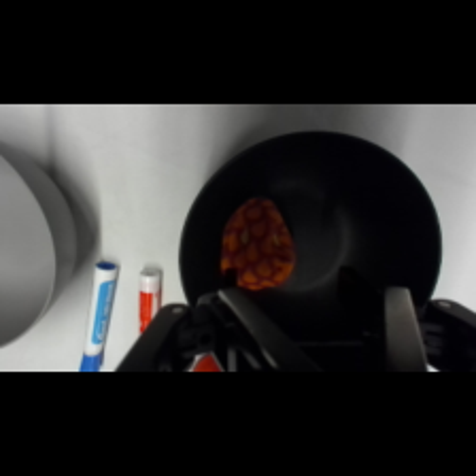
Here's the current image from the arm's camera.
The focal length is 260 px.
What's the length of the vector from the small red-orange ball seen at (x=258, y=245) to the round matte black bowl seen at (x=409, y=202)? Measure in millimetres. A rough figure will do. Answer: About 108 mm
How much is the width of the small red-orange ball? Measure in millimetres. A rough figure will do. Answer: About 56 mm
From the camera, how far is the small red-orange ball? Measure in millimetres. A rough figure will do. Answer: About 203 mm
